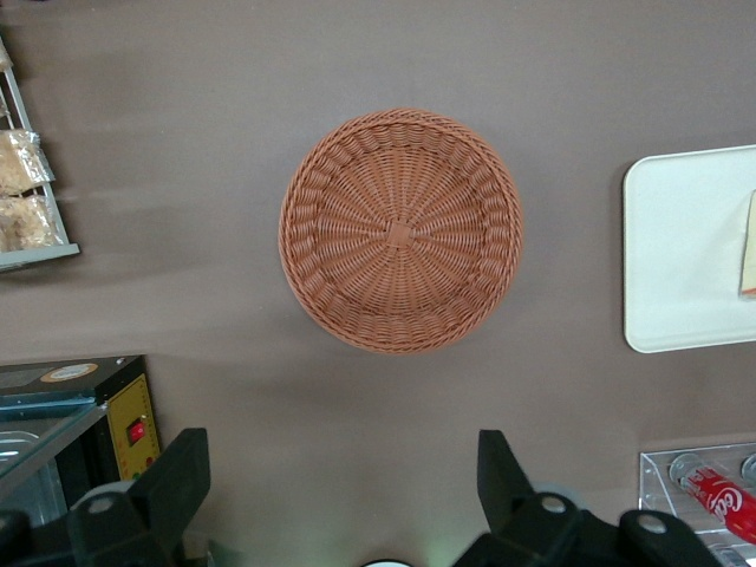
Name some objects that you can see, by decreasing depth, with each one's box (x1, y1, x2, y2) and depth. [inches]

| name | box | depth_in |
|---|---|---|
| white tray | [624, 145, 756, 352] | 23.7 |
| round wicker basket | [279, 109, 522, 353] | 23.2 |
| red soda can | [670, 454, 756, 543] | 22.7 |
| plastic-wrapped bread | [0, 195, 63, 250] | 21.4 |
| plastic-wrapped bread | [0, 214, 14, 253] | 21.0 |
| clear plastic container | [0, 431, 67, 527] | 20.5 |
| black and yellow machine | [0, 356, 161, 524] | 18.7 |

